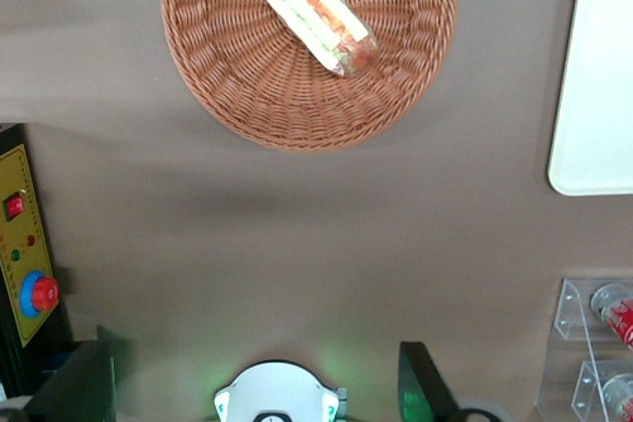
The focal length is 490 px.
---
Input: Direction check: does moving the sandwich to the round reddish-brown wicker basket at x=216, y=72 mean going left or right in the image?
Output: left
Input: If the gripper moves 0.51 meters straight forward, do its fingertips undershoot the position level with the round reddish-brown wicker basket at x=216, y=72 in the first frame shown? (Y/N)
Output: N
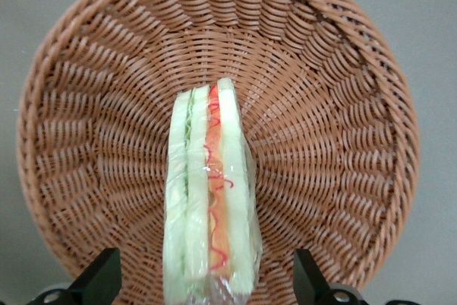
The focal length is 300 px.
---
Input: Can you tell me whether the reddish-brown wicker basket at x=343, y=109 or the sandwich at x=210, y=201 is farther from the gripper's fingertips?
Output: reddish-brown wicker basket
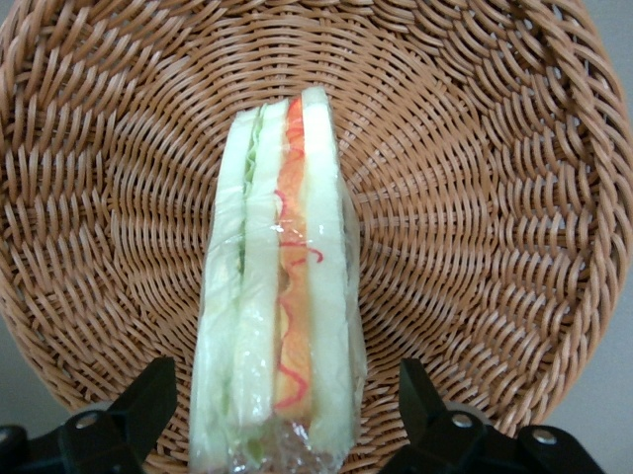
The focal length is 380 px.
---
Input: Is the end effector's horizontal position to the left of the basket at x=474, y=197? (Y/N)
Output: Y
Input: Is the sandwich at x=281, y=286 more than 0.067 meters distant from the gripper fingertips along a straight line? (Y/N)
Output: N
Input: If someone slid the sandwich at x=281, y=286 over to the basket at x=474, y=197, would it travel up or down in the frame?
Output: up
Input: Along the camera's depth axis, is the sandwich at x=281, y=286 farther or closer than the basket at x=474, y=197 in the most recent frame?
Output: closer
